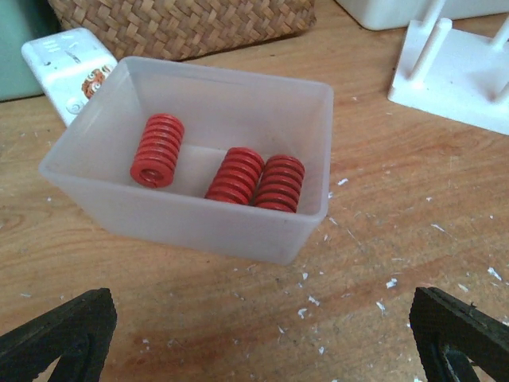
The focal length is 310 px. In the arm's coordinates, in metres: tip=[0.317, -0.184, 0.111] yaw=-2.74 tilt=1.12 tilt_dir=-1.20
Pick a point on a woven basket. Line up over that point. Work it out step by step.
Woven basket: pixel (170, 29)
Where the gripper would land: (253, 364)
Gap right in the image ≈ -0.086 m
Gap up in the image ≈ 0.273 m
Image right, in the arm's axes = (cos(yaw), sin(yaw)) = (cos(-2.74), sin(-2.74)) = (-0.920, -0.391)
Image up, in the arm's axes = (-sin(yaw), cos(yaw)) = (0.391, -0.920)
Move = gap right × image right + gap up × image up = -0.086 × (-0.920, -0.391) + 0.273 × (0.391, -0.920) = (0.186, -0.218) m
New position = tip + move = (0.317, -0.184) + (0.186, -0.218) = (0.503, -0.402) m
Distance to move = √(0.186² + (-0.218)²) = 0.287 m
Lined up before the move (within 0.02 m)? 0.287 ≥ 0.02, so no
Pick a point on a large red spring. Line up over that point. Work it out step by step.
Large red spring: pixel (153, 169)
Where the gripper would land: (253, 364)
Gap right in the image ≈ -0.072 m
Gap up in the image ≈ 0.113 m
Image right, in the arm's axes = (cos(yaw), sin(yaw)) = (cos(-2.74), sin(-2.74)) = (-0.920, -0.391)
Image up, in the arm's axes = (-sin(yaw), cos(yaw)) = (0.391, -0.920)
Move = gap right × image right + gap up × image up = -0.072 × (-0.920, -0.391) + 0.113 × (0.391, -0.920) = (0.110, -0.076) m
New position = tip + move = (0.317, -0.184) + (0.110, -0.076) = (0.427, -0.260) m
Distance to move = √(0.110² + (-0.076)²) = 0.134 m
Lined up before the move (within 0.02 m)? 0.134 ≥ 0.02, so no
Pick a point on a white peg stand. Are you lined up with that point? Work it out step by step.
White peg stand: pixel (451, 75)
Where the gripper would land: (253, 364)
Gap right in the image ≈ 0.200 m
Gap up in the image ≈ 0.264 m
Image right, in the arm's axes = (cos(yaw), sin(yaw)) = (cos(-2.74), sin(-2.74)) = (-0.920, -0.391)
Image up, in the arm's axes = (-sin(yaw), cos(yaw)) = (0.391, -0.920)
Move = gap right × image right + gap up × image up = 0.200 × (-0.920, -0.391) + 0.264 × (0.391, -0.920) = (-0.081, -0.321) m
New position = tip + move = (0.317, -0.184) + (-0.081, -0.321) = (0.236, -0.505) m
Distance to move = √((-0.081)² + (-0.321)²) = 0.331 m
Lined up (within 0.02 m)? 0.331 ≥ 0.02, so no
